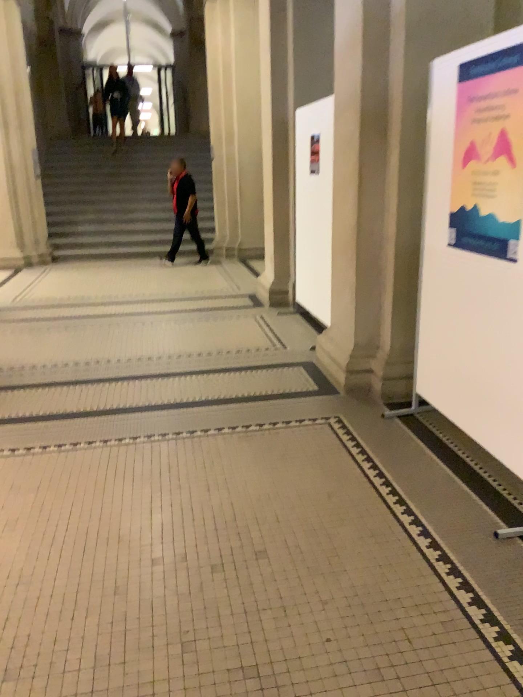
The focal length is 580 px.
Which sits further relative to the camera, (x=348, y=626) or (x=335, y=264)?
(x=335, y=264)

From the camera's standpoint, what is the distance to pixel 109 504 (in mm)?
2633

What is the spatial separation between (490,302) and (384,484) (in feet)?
3.15

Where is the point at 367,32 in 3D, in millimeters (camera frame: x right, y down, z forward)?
(616, -1768, 3338)

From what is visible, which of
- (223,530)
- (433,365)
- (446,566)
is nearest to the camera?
(446,566)

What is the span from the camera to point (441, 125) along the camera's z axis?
284 centimetres

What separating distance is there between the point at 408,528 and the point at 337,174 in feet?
7.34

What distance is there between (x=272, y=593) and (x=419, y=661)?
21.0 inches

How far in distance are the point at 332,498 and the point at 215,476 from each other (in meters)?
0.59

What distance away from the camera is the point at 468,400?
9.35 ft

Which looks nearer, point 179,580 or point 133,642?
point 133,642

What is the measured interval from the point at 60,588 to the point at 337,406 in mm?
2008

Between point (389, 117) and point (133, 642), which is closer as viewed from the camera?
point (133, 642)

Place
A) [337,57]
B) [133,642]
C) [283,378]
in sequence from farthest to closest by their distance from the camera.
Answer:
[283,378]
[337,57]
[133,642]

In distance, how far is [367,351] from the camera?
378 cm

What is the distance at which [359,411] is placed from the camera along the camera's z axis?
355 centimetres

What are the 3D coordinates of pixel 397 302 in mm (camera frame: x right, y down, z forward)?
(848, -239, 3594)

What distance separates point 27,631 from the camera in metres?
1.91

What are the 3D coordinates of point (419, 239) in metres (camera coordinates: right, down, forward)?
(0.91, -0.58, 3.34)

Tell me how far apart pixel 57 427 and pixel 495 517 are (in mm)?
2367

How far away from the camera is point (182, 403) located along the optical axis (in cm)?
371

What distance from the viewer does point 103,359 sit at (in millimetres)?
4586

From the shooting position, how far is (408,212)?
3441mm
